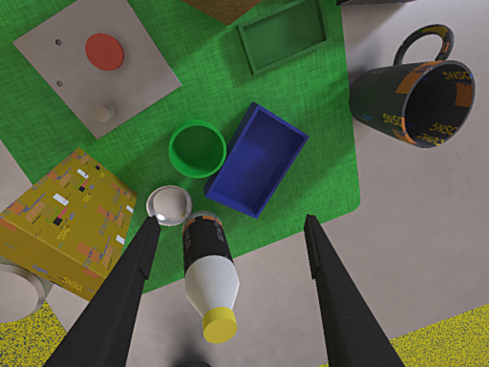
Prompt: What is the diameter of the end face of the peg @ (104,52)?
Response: 0.034 m

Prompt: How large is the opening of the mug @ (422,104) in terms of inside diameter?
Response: 0.083 m

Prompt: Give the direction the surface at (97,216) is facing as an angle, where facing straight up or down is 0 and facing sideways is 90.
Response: 90°

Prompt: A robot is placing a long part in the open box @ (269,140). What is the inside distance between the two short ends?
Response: 0.123 m

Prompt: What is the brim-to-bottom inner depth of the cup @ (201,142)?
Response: 0.045 m

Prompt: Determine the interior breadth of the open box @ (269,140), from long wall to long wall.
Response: 0.073 m

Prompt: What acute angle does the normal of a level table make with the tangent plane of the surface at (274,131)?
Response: 90°

